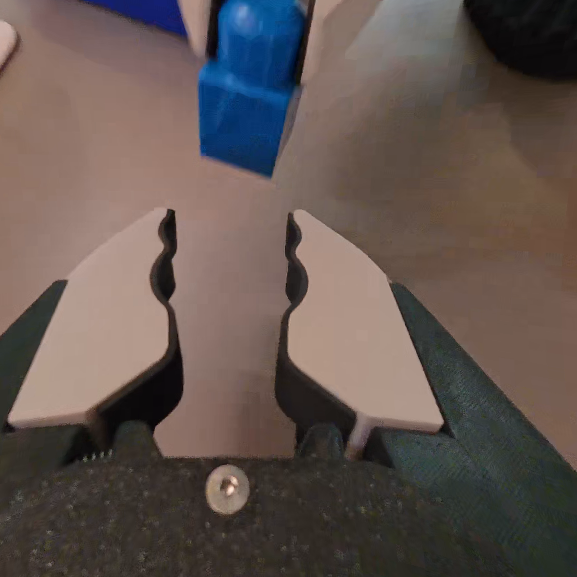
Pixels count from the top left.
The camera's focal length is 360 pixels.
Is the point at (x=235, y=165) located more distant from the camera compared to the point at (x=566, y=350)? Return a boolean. false
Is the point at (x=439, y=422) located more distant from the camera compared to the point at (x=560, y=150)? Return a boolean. false
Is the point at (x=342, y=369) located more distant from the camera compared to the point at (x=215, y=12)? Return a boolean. false
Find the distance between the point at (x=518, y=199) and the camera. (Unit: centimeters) About 23.5cm from the camera.
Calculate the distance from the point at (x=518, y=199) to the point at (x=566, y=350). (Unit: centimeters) Best guess: 8.7cm.
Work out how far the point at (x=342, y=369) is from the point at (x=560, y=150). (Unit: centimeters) 25.4cm
